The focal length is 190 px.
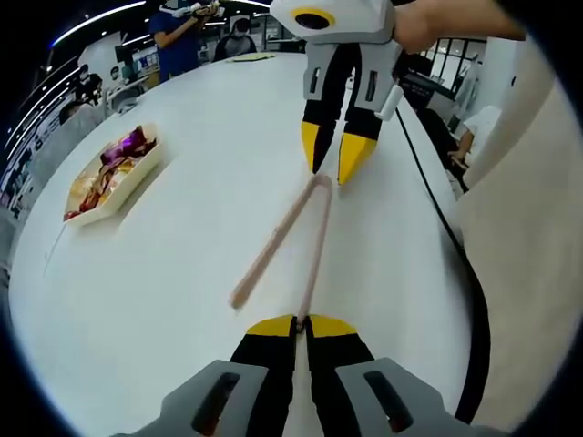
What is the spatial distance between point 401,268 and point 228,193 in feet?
0.573

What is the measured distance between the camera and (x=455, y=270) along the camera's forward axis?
143mm

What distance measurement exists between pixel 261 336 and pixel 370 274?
3.89 inches

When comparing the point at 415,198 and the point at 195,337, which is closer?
the point at 195,337

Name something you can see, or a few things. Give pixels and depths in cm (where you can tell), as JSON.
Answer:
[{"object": "white round table", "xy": [182, 273], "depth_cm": 13.2}, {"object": "black cable", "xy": [478, 314]}]

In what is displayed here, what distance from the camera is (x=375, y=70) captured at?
0.326 feet

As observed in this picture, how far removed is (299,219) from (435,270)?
0.139 metres

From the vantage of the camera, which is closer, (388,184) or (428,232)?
(428,232)

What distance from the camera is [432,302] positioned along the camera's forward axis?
0.126 metres

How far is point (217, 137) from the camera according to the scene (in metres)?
0.242

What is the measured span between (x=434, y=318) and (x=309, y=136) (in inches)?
7.69

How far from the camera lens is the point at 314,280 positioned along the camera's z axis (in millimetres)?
136

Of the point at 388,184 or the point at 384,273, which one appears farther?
the point at 388,184

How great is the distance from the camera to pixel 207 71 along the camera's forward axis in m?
0.650

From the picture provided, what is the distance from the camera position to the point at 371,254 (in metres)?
0.152

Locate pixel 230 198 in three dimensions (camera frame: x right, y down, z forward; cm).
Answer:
(-6.3, -2.5, 17.7)

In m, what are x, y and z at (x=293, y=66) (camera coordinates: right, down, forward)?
(-0.011, -0.696, 0.634)

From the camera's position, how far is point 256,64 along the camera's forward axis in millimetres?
683
